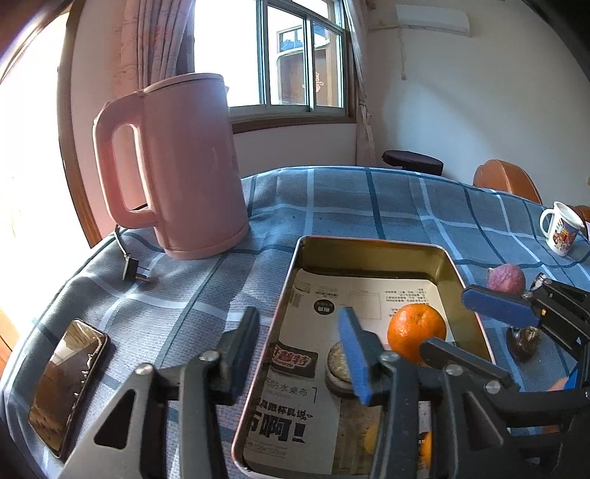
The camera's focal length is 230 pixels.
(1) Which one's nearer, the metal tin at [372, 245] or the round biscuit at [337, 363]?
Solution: The closer one is the round biscuit.
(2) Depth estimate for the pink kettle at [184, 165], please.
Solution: 8.6 in from the camera.
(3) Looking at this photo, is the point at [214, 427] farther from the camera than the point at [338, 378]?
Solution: no
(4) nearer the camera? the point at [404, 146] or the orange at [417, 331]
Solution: I'd say the orange at [417, 331].
